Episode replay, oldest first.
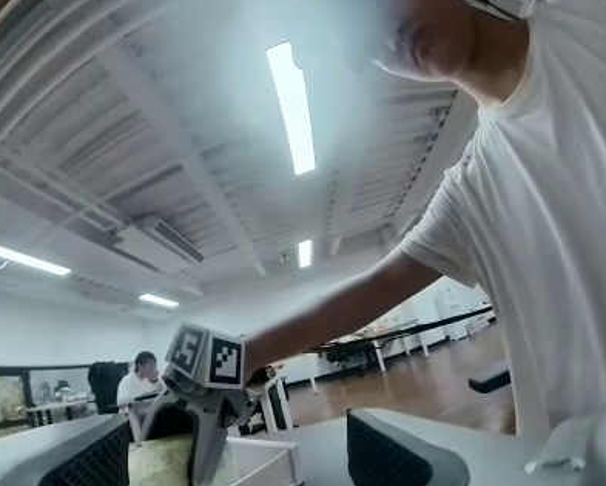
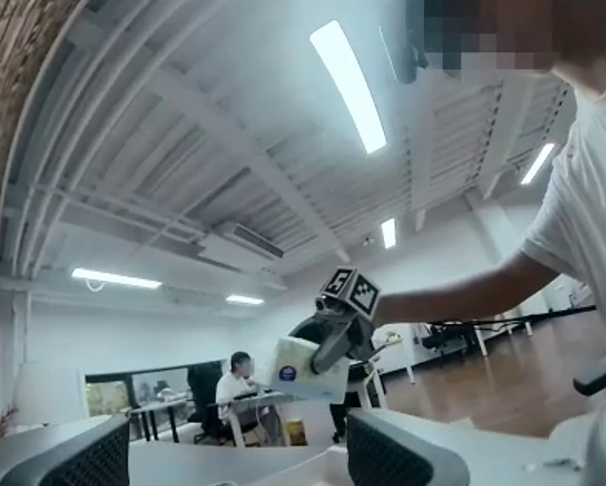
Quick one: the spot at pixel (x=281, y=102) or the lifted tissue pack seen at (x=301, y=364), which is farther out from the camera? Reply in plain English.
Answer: The spot at pixel (x=281, y=102) is farther.
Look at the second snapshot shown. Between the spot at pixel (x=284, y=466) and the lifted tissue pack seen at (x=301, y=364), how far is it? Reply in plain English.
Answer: Around 0.40 metres.
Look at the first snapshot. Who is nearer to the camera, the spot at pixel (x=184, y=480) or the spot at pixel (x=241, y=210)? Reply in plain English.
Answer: Looks like the spot at pixel (x=184, y=480).
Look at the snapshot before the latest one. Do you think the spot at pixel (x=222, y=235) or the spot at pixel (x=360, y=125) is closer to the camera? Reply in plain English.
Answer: Going with the spot at pixel (x=360, y=125).
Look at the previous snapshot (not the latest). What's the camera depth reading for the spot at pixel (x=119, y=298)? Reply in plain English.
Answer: I'd say 3.36 metres.
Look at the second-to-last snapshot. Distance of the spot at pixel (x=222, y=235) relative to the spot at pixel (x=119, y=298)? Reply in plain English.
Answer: approx 2.38 metres
